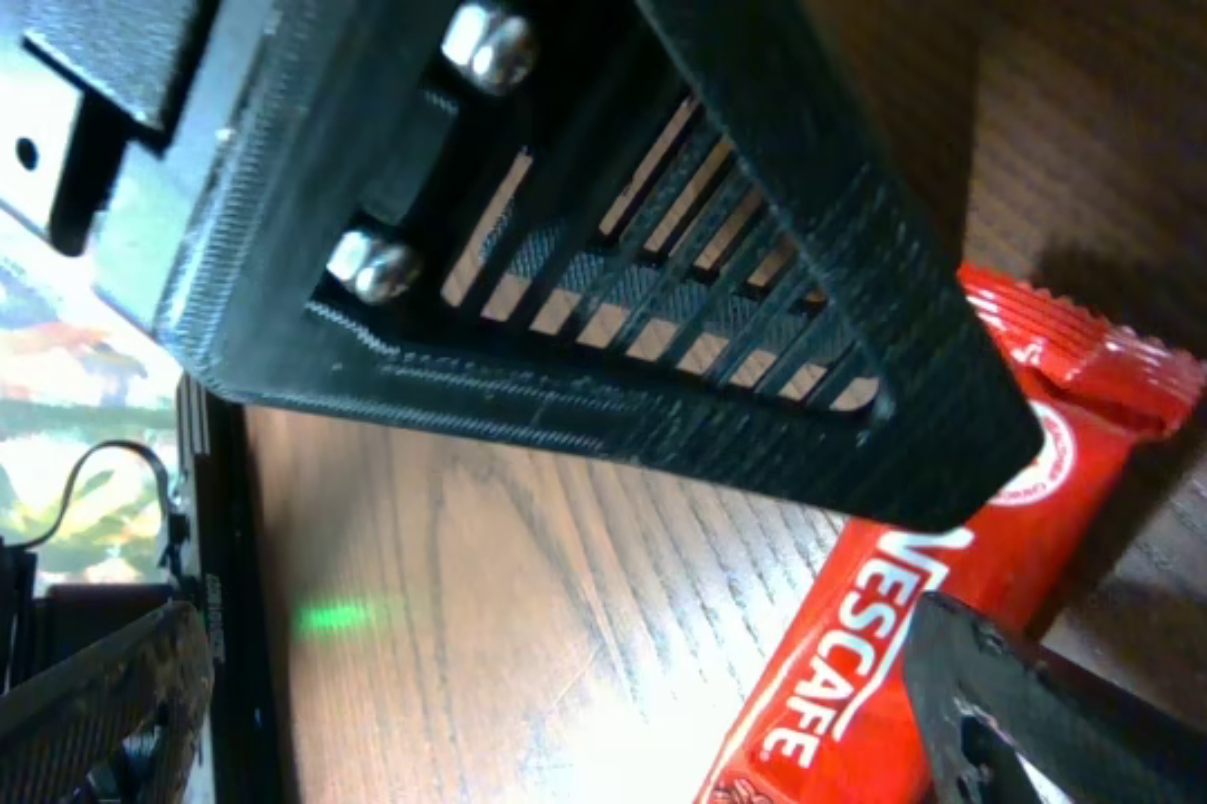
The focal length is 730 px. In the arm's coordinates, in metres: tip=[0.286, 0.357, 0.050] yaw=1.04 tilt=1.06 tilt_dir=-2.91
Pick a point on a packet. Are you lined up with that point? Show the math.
Packet: at (821, 744)
Going straight down, the gripper lands at: (801, 645)
Error right in the image ≈ 0.018 m
Error up in the image ≈ -0.010 m
Image right, in the arm's axes = (cos(yaw), sin(yaw)) = (cos(1.04), sin(1.04)) = (0.506, 0.862)
Image up, in the arm's axes = (-sin(yaw), cos(yaw)) = (-0.862, 0.506)
Move = error right × image right + error up × image up = 0.018 × (0.506, 0.862) + (-0.010) × (-0.862, 0.506) = (0.018, 0.010) m
Goal = tip + move = (0.286, 0.357) + (0.018, 0.010) = (0.304, 0.367) m
Length of the move = √(0.018² + 0.010²) = 0.021 m
Lined up (within 0.02 m)? 0.021 ≥ 0.02, so no
